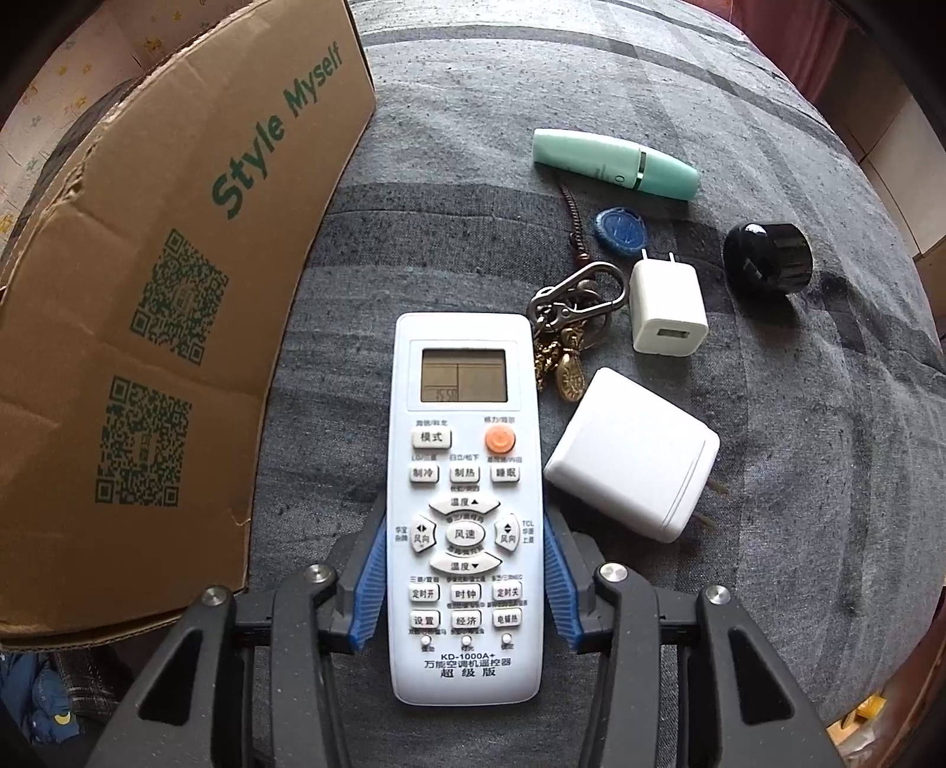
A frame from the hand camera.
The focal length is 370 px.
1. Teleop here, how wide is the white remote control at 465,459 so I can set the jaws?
45 millimetres.
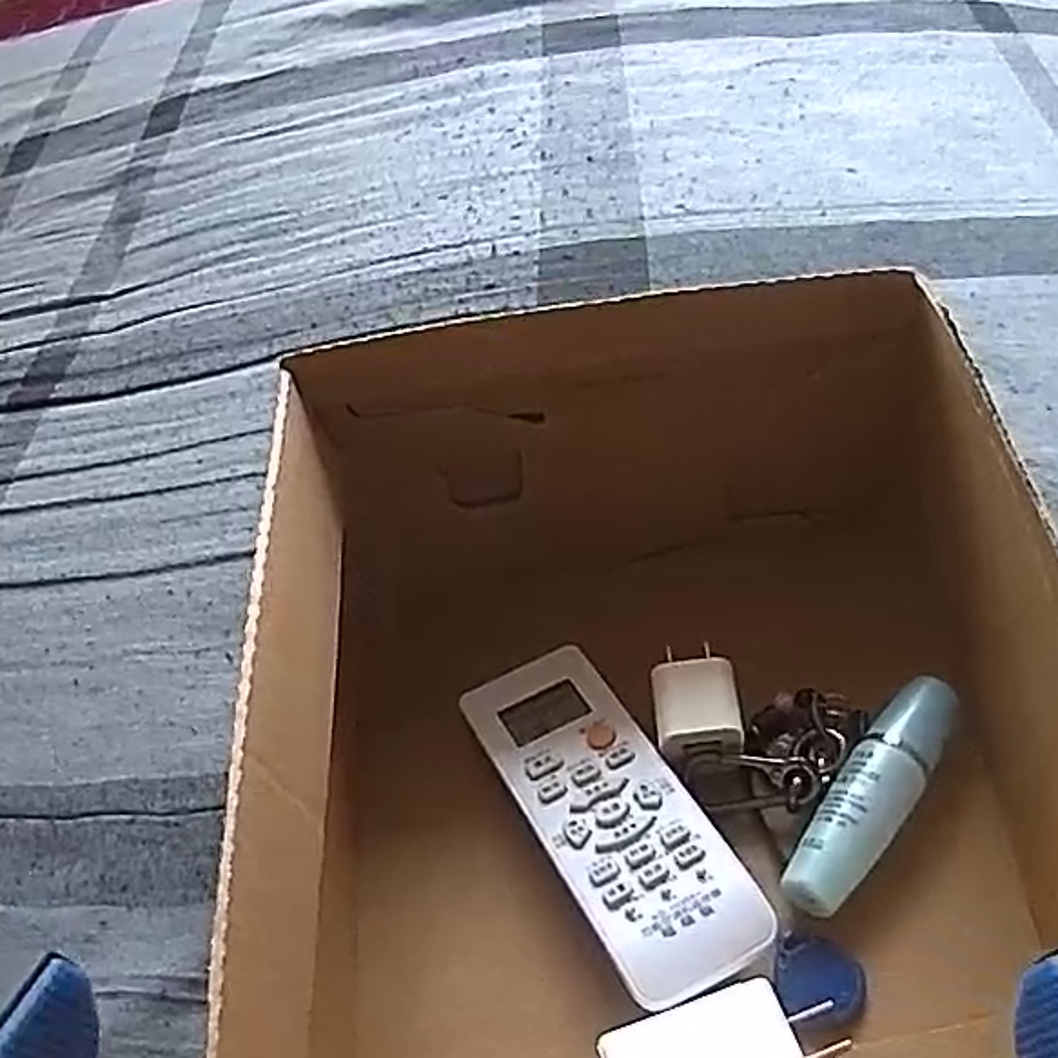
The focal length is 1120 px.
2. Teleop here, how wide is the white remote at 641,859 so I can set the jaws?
46 millimetres.
